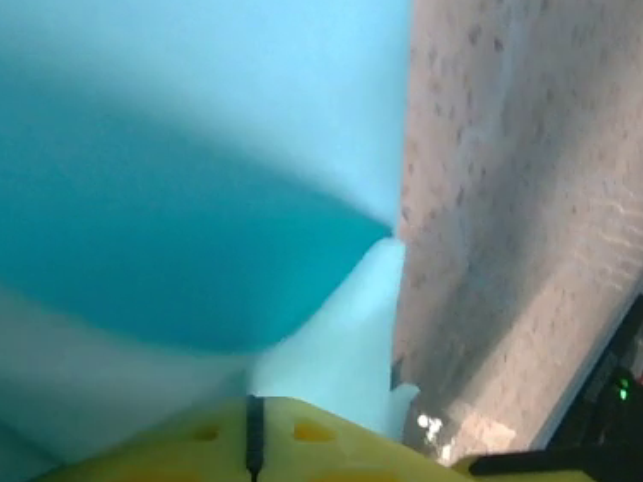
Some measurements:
Depth of the point at (187, 250) from the viewer in cm?
Answer:
about 7.3 cm
Work out how far the point at (173, 434) is from the camera's viewpoint. Give it in cm.
Answer:
about 7.8 cm
Is it the point at (289, 200) or the point at (445, 224) that's closer to the camera?
Answer:
the point at (289, 200)
what's the real distance the point at (348, 7) to the point at (445, 224)
Give it in cm.
Answer:
about 6.5 cm
The point at (351, 180) or the point at (156, 53): which one is farther away from the camera?
Answer:
the point at (351, 180)
